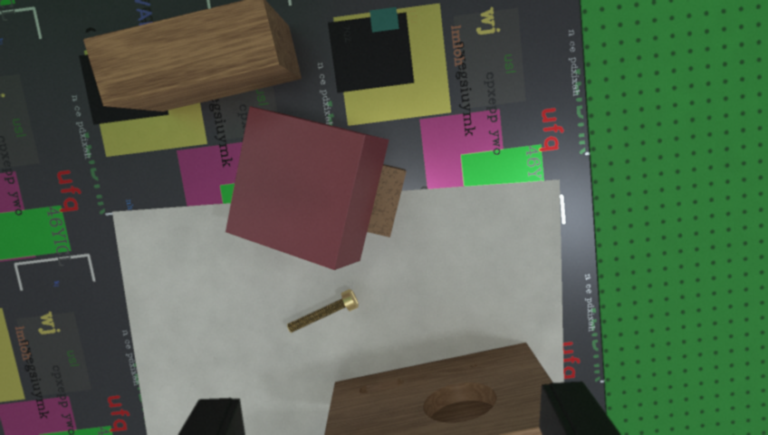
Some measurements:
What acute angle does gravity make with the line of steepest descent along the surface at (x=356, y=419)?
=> ~0 deg
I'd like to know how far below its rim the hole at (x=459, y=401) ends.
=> ~1.3 cm
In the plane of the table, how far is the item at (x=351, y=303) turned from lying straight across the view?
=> ~26 deg
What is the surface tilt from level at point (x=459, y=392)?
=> ~5 deg
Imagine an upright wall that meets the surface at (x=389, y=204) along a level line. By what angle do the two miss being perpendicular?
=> ~0 deg
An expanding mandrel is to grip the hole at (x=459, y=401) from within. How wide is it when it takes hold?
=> ~4.7 cm
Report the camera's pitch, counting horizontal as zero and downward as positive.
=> ~81 deg
